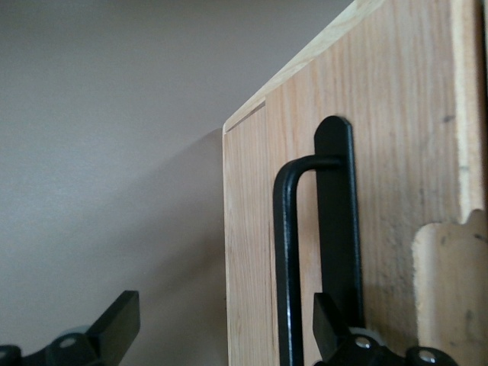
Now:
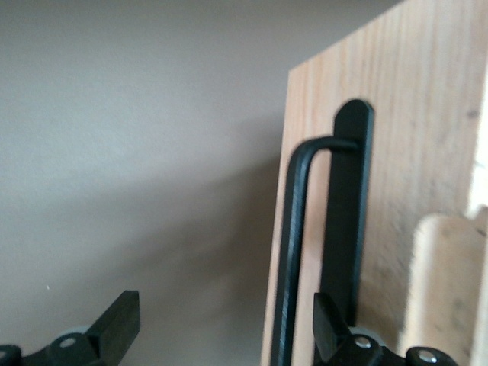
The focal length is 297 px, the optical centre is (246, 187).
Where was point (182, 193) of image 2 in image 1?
[10, 247]
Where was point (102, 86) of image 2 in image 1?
out of view
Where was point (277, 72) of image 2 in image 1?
[121, 92]
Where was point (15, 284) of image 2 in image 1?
out of view
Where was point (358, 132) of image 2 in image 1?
moved
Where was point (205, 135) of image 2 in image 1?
[34, 175]
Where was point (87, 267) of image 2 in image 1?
out of view
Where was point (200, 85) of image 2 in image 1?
[18, 119]
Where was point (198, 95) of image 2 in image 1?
[18, 131]
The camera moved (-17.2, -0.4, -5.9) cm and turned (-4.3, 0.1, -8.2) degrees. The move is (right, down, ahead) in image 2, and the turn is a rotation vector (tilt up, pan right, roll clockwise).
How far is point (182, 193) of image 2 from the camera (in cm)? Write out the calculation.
In image 1: (10, 247)
Lens distortion: small
Without the rotation = (10, 247) rotated by (4.3, -0.1, 8.2) degrees = (7, 190)
Disparity in x = 7 − 182 = -175 px
Pixels from centre = 7 − 246 = -239 px
Depth = (focal length × move right − pixels from centre × move ahead) ÷ disparity = (297 × (-17.2) − (-239) × (-5.9)) ÷ (-175) = (-5108.4 − 1410.1) ÷ (-175) = -6518.5 ÷ (-175) = 37.2 cm
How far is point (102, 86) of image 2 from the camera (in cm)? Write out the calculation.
In image 1: out of view, so can't triangulate
Depth by eye ≈ 32.8 cm
